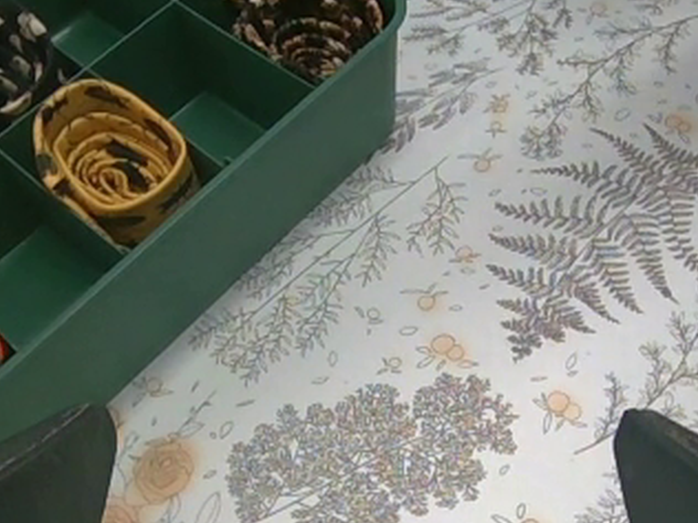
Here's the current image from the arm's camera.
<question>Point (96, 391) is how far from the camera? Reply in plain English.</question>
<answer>Depth: 395 millimeters.</answer>
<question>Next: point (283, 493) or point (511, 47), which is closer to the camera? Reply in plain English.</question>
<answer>Point (283, 493), by the look of it.</answer>
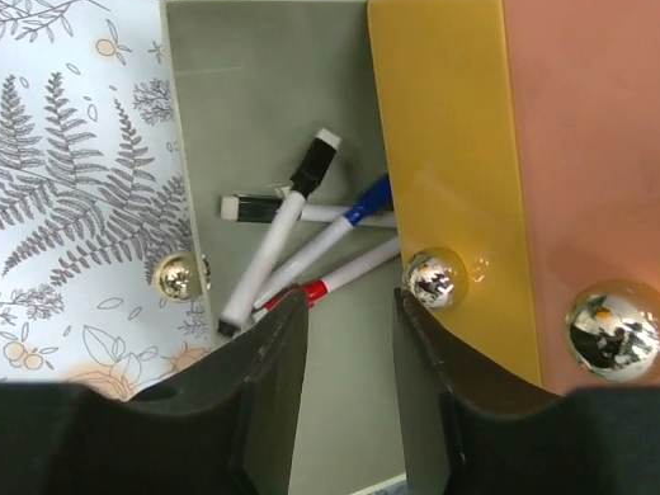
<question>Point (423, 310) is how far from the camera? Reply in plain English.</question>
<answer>Depth: 120 millimeters.</answer>
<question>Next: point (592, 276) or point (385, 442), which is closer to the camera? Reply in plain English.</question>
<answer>Point (592, 276), by the look of it.</answer>
